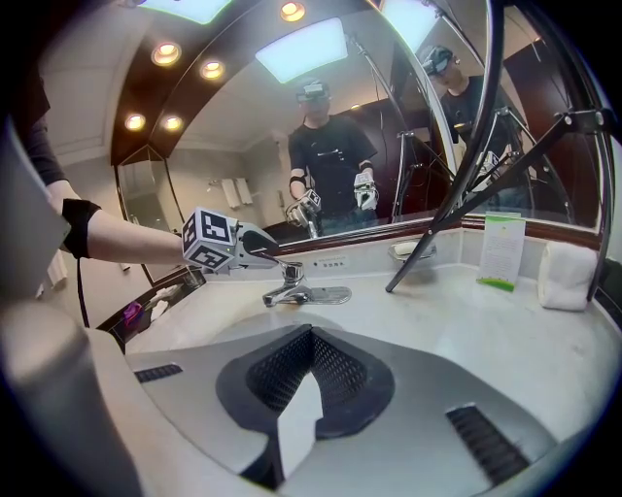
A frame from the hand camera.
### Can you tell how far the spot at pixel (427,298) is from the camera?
25.4 cm, roughly.

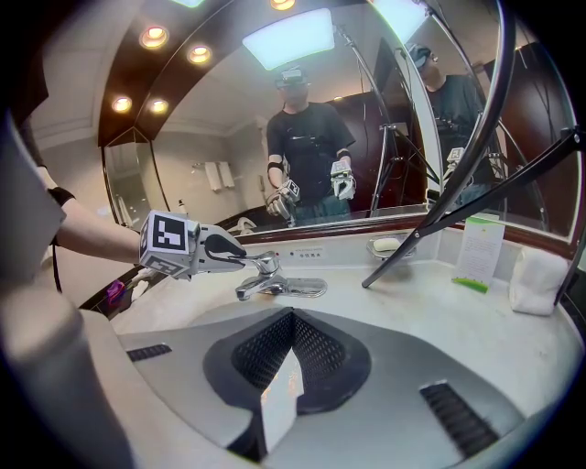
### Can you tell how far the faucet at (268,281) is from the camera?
31.9 cm, roughly.

